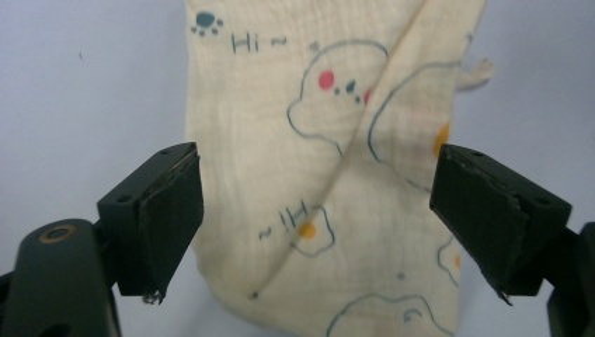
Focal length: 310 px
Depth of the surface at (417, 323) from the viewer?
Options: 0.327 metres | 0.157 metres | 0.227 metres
0.157 metres
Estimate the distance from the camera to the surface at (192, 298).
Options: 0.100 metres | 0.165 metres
0.165 metres
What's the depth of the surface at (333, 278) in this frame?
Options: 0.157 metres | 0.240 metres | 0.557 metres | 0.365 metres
0.157 metres
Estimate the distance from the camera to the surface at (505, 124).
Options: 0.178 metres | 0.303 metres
0.178 metres
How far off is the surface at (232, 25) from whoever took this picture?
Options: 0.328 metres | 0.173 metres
0.173 metres
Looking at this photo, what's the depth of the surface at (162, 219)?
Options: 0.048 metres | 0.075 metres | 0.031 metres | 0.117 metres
0.075 metres
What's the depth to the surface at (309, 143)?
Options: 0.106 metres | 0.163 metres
0.163 metres
